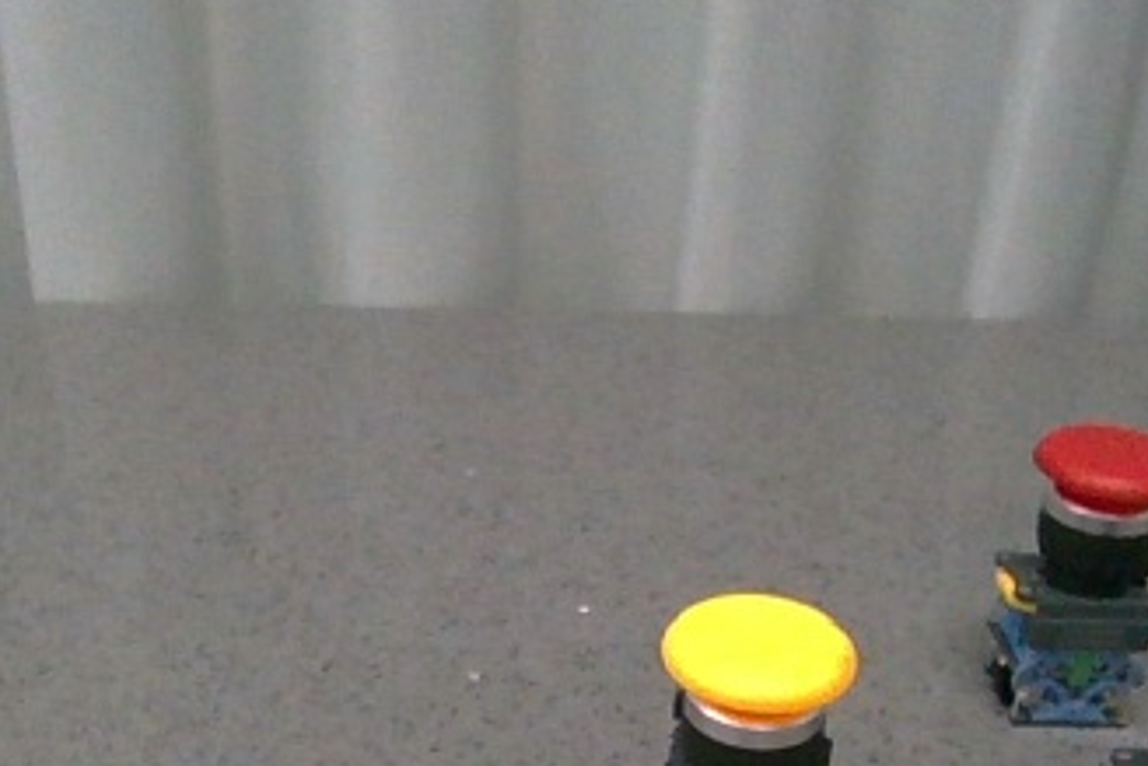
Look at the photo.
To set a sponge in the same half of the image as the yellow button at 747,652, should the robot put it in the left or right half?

Right.

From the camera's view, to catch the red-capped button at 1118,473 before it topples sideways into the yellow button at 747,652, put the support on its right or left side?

Left.

